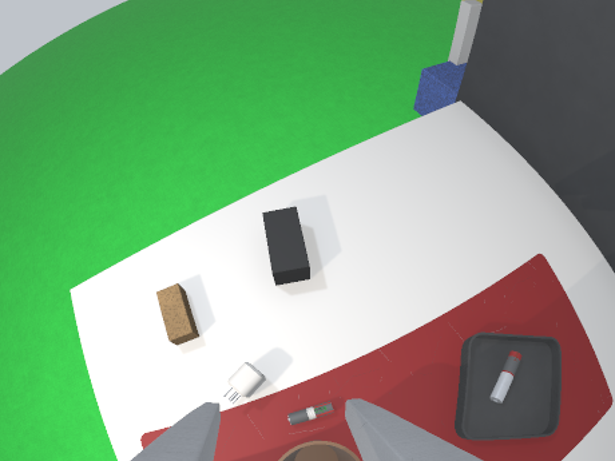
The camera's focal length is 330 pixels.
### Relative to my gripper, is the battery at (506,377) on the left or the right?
right

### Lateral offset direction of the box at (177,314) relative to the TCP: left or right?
left

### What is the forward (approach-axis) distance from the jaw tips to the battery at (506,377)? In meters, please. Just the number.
0.178

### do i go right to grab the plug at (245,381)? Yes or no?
No.

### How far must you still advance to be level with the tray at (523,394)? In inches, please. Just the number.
6.9

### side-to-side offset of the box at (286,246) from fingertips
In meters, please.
right 0.025

